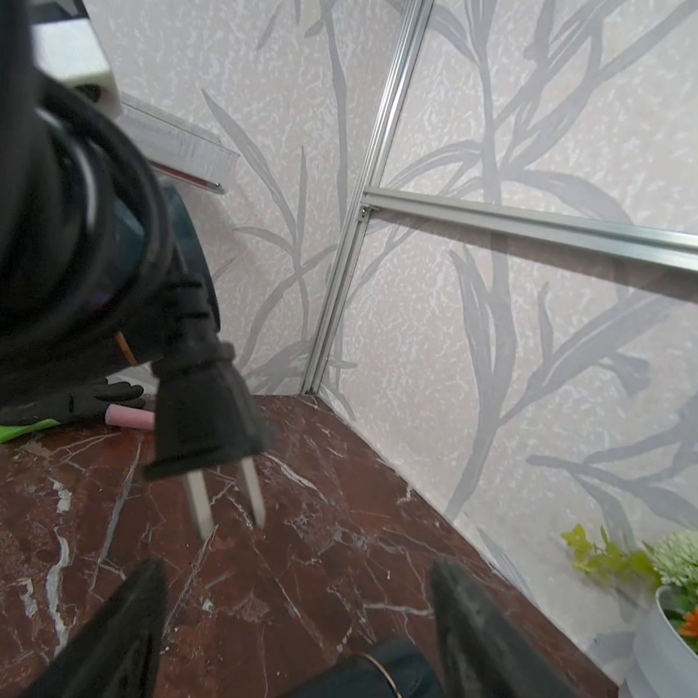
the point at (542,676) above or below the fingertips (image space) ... below
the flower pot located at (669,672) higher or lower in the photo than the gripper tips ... lower
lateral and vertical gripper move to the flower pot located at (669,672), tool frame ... right by 28.4 centimetres and down by 24.9 centimetres
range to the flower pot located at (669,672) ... 29.7 centimetres
